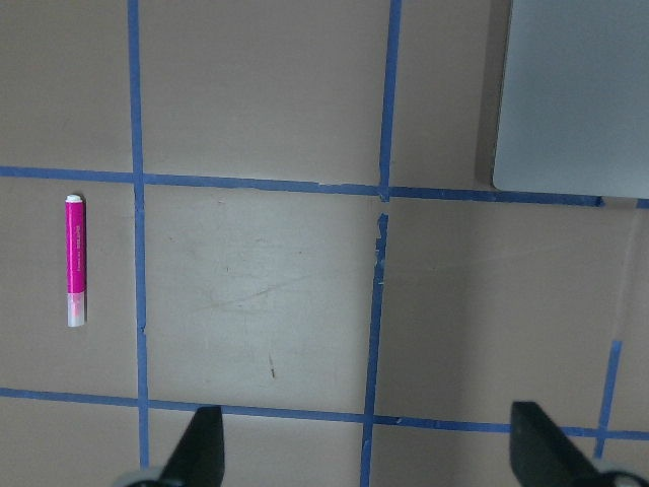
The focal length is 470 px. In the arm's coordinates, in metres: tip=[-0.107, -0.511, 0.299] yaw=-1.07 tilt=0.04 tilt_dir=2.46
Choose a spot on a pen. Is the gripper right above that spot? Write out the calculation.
Pen: pixel (75, 261)
Spot straight below the gripper: (354, 262)
Offset right in the image ≈ -0.280 m
Offset up in the image ≈ 0.007 m
Image right, in the arm's axes = (cos(yaw), sin(yaw)) = (cos(-1.07), sin(-1.07)) = (0.480, -0.877)
Image up, in the arm's axes = (-sin(yaw), cos(yaw)) = (0.877, 0.480)
Move = offset right × image right + offset up × image up = -0.280 × (0.480, -0.877) + 0.007 × (0.877, 0.480) = (-0.128, 0.249) m
Goal = tip + move = (-0.107, -0.511) + (-0.128, 0.249) = (-0.235, -0.262) m
Distance to move = √((-0.128)² + 0.249²) = 0.280 m
Lined up (within 0.02 m)? 0.280 ≥ 0.02, so no
